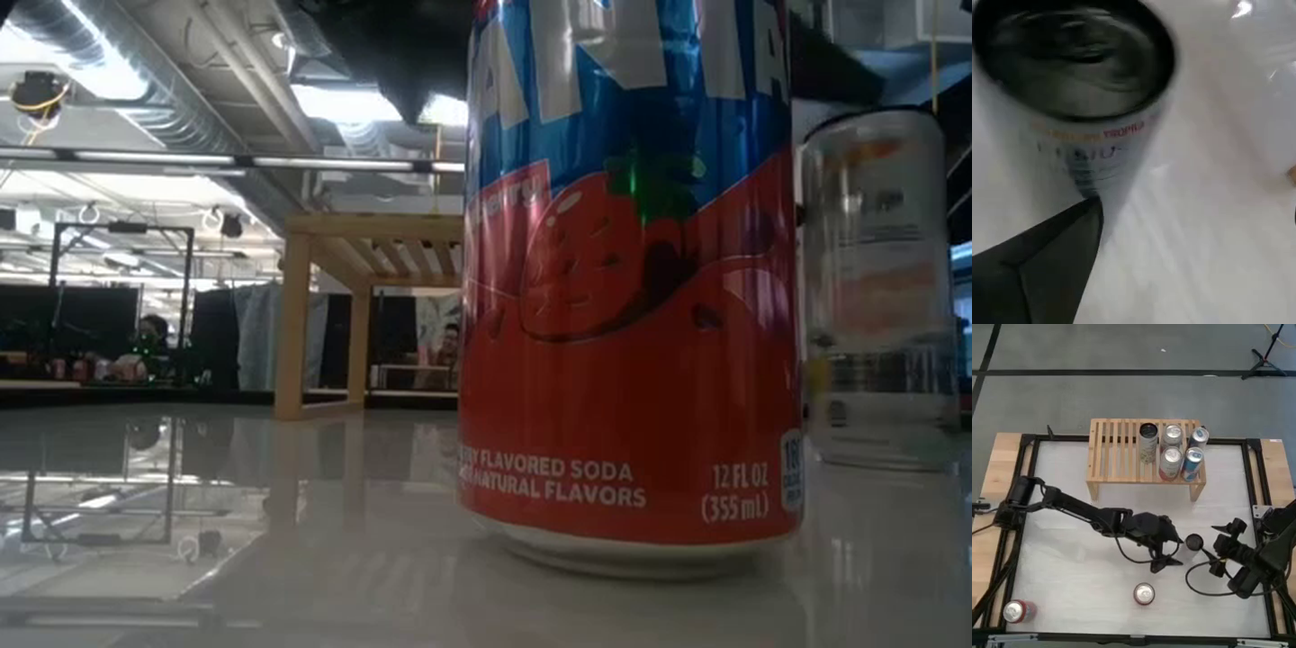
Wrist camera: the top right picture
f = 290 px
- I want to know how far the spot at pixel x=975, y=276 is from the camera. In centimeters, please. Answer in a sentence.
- The spot at pixel x=975, y=276 has a depth from the camera of 5.1 cm.
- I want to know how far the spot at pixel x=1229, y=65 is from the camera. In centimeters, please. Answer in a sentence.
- The spot at pixel x=1229, y=65 has a depth from the camera of 33.3 cm.
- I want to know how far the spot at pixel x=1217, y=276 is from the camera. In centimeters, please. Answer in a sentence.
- The spot at pixel x=1217, y=276 has a depth from the camera of 21.4 cm.
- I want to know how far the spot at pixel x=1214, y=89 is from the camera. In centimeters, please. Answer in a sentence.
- The spot at pixel x=1214, y=89 has a depth from the camera of 30.9 cm.
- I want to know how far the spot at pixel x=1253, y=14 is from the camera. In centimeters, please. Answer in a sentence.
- The spot at pixel x=1253, y=14 has a depth from the camera of 39.8 cm.
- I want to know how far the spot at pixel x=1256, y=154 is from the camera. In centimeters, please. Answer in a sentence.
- The spot at pixel x=1256, y=154 has a depth from the camera of 27.6 cm.
